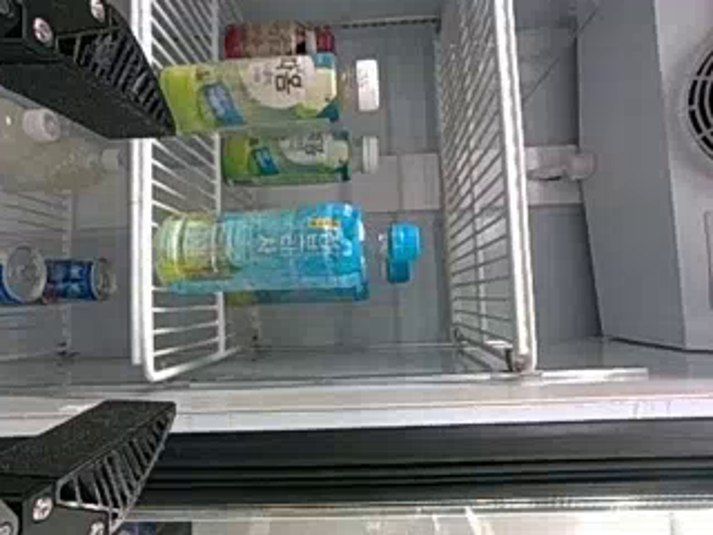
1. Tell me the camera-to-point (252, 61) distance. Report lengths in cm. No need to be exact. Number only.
38
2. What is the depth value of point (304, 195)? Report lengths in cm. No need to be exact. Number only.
70
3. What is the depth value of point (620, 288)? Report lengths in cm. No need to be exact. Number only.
61
